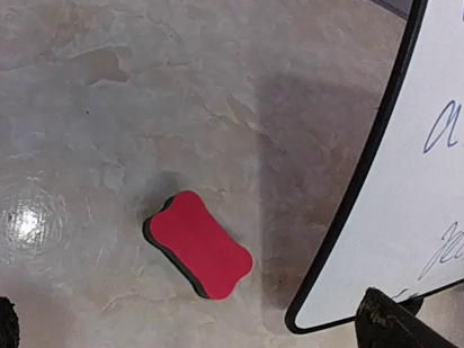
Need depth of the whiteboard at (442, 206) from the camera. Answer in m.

Estimated at 0.224 m.

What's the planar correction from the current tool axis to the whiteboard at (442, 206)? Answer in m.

It's 0.175 m right and 0.062 m down.

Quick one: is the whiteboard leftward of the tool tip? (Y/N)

N

